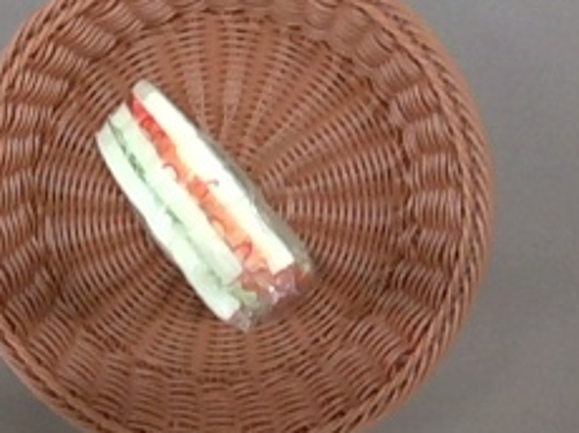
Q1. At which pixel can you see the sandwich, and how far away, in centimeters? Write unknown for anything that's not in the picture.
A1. column 197, row 202, 49 centimetres

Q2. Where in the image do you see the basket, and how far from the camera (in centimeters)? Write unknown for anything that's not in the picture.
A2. column 46, row 275, 58 centimetres

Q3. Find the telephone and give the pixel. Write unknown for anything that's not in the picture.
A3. unknown

